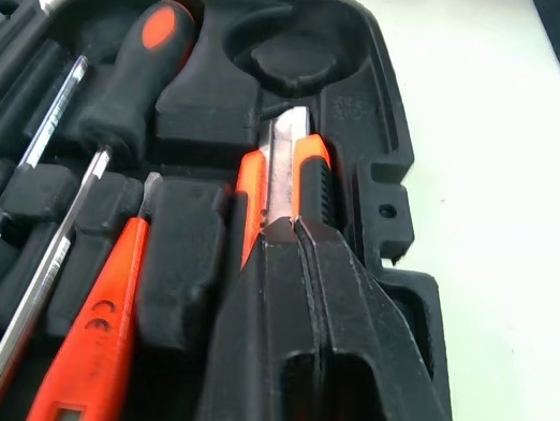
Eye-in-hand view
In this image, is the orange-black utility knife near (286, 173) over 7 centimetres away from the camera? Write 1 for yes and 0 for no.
1
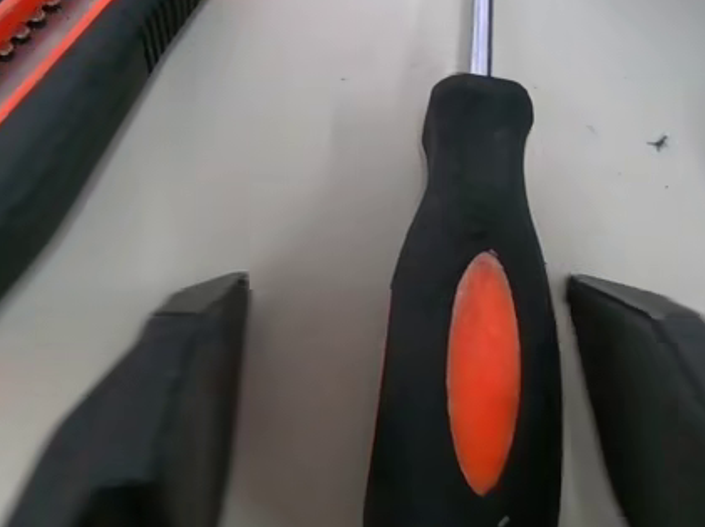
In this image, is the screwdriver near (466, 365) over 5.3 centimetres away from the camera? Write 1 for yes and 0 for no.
1
